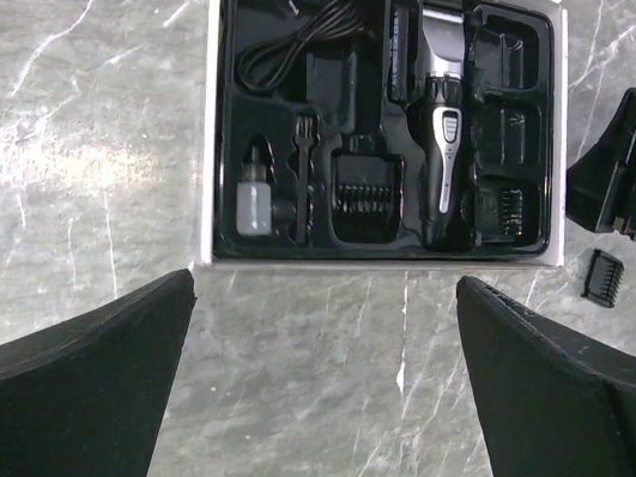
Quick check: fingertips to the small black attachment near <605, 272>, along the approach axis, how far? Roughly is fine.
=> 0.18m from the fingertips.
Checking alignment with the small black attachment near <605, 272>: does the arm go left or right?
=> Right, judging by the image.
